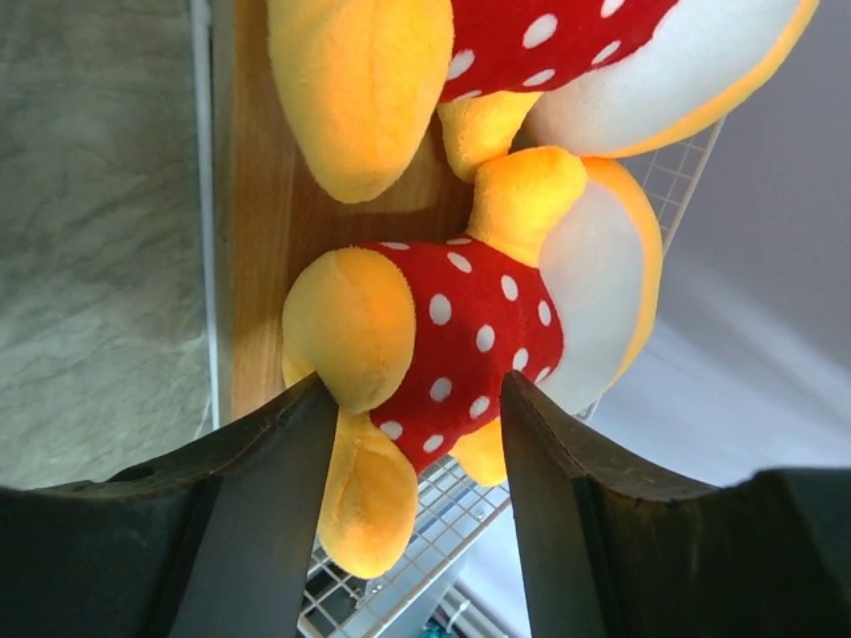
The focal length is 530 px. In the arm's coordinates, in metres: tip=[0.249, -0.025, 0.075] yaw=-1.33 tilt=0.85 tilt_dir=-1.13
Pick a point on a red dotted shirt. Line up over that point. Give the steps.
Red dotted shirt: pixel (488, 322)
Spot straight below the gripper: (416, 380)
Offset right in the image ~ 0.026 m
Offset up in the image ~ 0.007 m
Image right, in the arm's axes = (cos(yaw), sin(yaw)) = (cos(-1.33), sin(-1.33)) = (0.238, -0.971)
Image up, in the arm's axes = (-sin(yaw), cos(yaw)) = (0.971, 0.238)
Move = offset right * image right + offset up * image up = 0.026 * (0.238, -0.971) + 0.007 * (0.971, 0.238) = (0.013, -0.024) m
Target = tip + move = (0.249, -0.025) + (0.013, -0.024) = (0.262, -0.049) m
Distance to move = sqrt(0.013**2 + (-0.024)**2) = 0.027 m
Lined up before the move (within 0.02 m)? 0.027 >= 0.02, so no
